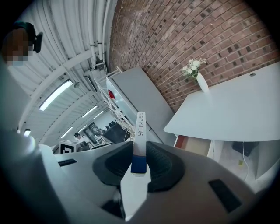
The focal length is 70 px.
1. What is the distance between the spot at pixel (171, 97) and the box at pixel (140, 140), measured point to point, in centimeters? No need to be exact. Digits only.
97
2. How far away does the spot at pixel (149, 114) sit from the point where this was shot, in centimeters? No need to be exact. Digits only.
82
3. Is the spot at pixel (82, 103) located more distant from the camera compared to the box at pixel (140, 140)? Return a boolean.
true
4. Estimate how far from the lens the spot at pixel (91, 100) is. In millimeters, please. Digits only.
3225
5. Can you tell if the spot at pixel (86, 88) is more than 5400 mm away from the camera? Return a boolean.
false
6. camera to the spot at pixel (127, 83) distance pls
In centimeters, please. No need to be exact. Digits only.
77
